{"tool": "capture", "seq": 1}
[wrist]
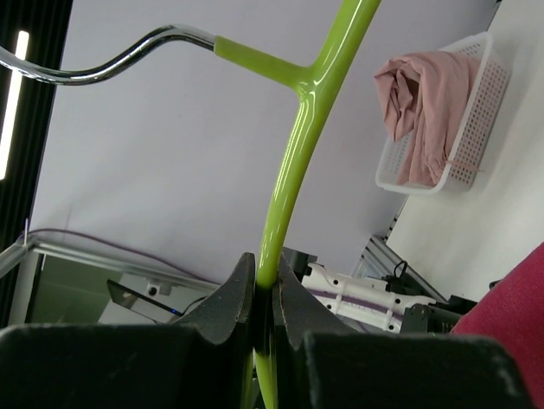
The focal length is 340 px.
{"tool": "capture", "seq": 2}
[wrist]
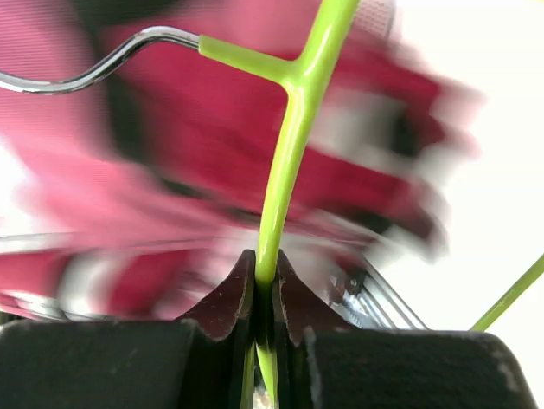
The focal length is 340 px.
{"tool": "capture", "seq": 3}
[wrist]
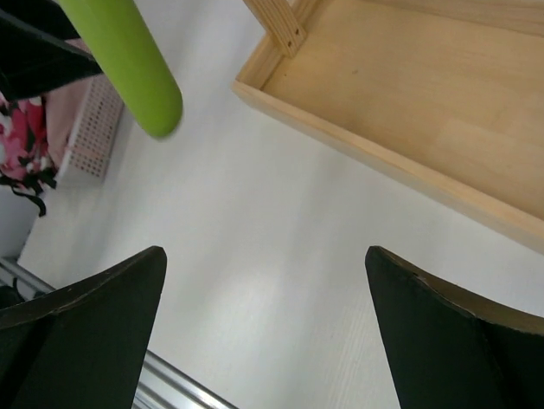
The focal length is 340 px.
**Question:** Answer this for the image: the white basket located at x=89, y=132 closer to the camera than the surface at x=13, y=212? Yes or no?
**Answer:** yes

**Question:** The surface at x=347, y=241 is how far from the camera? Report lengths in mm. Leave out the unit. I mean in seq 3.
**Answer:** 427

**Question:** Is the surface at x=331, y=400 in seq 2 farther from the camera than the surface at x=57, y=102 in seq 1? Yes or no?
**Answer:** no

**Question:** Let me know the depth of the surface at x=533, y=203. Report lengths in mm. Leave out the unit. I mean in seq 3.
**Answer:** 341

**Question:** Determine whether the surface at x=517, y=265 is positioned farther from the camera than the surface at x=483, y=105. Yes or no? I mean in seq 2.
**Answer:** no

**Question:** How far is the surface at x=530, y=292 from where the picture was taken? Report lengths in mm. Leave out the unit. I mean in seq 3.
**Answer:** 327

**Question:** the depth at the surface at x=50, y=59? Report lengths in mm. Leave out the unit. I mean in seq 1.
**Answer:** 2551

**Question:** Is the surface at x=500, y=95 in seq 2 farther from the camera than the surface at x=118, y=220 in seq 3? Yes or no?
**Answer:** no

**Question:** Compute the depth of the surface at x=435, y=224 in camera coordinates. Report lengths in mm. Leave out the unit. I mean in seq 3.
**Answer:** 385

